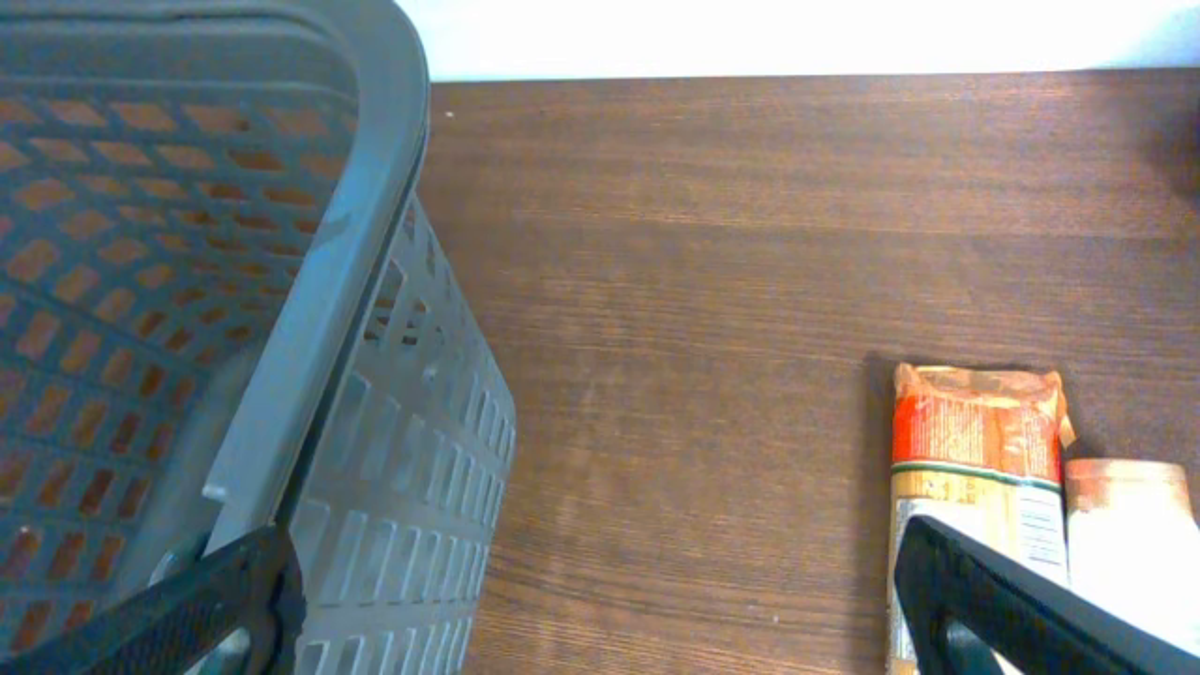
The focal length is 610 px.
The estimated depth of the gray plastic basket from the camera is 416mm.
